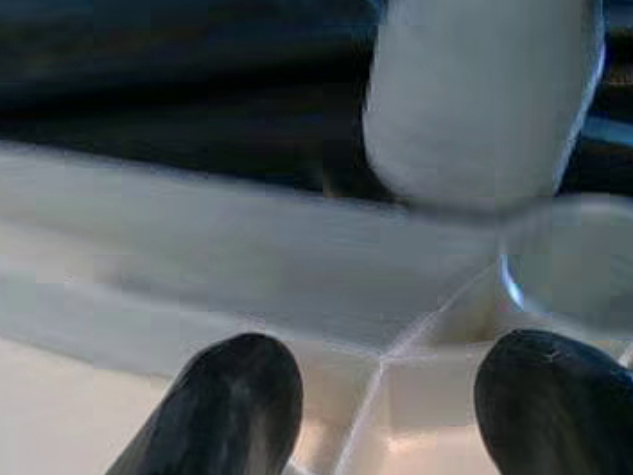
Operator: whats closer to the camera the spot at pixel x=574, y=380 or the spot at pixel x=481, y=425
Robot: spot at pixel x=574, y=380
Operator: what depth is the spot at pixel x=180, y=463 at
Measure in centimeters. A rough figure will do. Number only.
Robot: 7
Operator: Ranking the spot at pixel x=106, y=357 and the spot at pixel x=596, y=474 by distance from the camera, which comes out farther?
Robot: spot at pixel x=106, y=357
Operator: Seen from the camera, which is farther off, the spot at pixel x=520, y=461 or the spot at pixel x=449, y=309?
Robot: spot at pixel x=449, y=309
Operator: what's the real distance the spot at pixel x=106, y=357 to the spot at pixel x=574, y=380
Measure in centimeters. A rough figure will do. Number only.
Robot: 14
